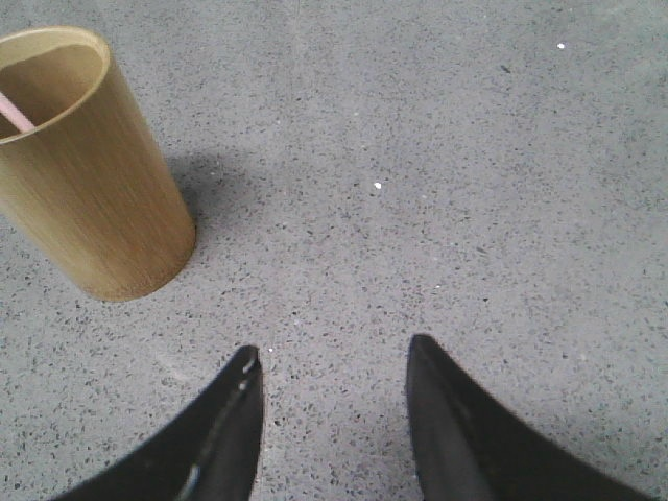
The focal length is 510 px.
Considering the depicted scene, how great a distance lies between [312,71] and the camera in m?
0.423

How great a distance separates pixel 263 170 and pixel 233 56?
14.0 centimetres

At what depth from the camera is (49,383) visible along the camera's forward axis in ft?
0.914

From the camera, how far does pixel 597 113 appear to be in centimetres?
37.0

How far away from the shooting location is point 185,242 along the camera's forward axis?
1.023 feet

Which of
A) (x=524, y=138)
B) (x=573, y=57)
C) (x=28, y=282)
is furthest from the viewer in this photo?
(x=573, y=57)

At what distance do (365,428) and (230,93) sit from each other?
0.282 m

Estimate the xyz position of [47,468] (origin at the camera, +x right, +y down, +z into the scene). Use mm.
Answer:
(-138, 112, 253)

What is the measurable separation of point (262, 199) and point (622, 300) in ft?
0.730

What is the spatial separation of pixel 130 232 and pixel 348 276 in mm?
122

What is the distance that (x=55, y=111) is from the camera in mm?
274

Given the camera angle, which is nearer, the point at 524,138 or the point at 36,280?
the point at 36,280

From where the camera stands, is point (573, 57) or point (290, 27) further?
point (290, 27)

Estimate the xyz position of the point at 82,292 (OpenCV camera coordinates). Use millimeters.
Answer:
(-149, 32, 311)

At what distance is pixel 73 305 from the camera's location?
0.306 meters

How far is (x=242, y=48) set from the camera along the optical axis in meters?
0.449

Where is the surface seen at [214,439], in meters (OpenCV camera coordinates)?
(-0.017, 0.029, 0.076)

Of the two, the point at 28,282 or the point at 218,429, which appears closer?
the point at 218,429

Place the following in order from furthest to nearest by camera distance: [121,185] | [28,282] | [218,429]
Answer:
[28,282] > [121,185] > [218,429]

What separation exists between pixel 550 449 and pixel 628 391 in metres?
0.222

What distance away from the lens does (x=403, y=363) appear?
27.1cm

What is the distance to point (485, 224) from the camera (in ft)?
1.049

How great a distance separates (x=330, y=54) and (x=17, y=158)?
28.8 centimetres
